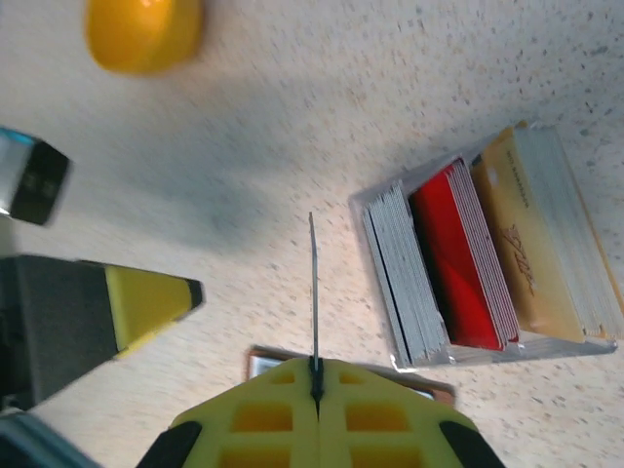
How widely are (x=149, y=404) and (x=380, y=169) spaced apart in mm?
310

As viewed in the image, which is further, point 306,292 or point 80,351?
point 306,292

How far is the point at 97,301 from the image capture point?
0.503 feet

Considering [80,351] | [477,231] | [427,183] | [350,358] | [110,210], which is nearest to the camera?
[80,351]

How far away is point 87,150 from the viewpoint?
0.420 metres

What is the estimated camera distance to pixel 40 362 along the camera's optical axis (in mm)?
146

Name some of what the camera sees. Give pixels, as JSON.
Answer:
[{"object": "clear tray", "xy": [517, 347]}]

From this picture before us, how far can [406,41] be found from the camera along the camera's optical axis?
0.255 m

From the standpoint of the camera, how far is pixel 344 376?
80 mm

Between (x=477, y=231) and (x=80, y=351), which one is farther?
(x=477, y=231)

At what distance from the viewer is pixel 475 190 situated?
0.177m

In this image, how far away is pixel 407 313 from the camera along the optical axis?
0.638 ft

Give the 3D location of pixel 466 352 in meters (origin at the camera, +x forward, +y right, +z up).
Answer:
(0.234, 0.094, -0.071)

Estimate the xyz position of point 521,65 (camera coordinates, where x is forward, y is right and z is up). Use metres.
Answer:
(0.223, 0.122, 0.102)

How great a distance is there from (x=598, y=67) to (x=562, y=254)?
13.1 cm

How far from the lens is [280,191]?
30.0 cm

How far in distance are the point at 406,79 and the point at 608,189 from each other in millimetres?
136

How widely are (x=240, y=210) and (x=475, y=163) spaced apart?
192 mm
